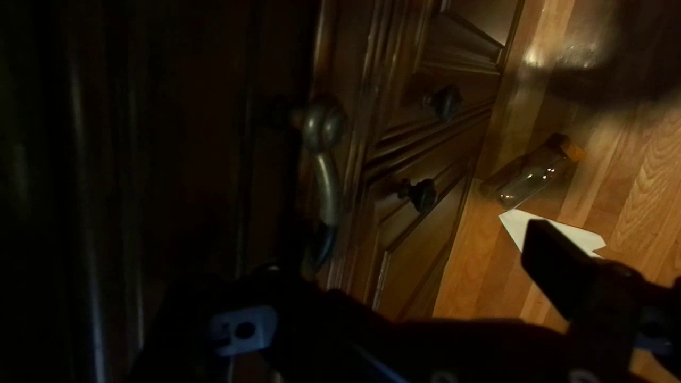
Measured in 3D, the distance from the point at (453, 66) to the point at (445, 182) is 8.1in.
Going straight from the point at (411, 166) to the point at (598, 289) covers 9.6in.
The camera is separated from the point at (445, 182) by 21.2in.
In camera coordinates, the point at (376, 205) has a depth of 11.3in.
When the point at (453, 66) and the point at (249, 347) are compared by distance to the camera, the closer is the point at (249, 347).
